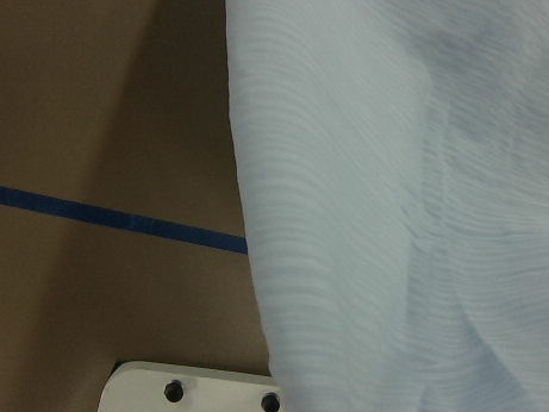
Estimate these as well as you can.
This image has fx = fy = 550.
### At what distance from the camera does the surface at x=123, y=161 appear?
I'd estimate 32.2 cm.

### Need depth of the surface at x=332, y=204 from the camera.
Maybe 20.6 cm.

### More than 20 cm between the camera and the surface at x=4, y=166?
Yes

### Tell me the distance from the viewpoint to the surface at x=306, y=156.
Looks like 19.1 cm.

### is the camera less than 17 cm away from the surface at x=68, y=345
No

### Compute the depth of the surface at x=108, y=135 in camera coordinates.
It's 31.9 cm away.

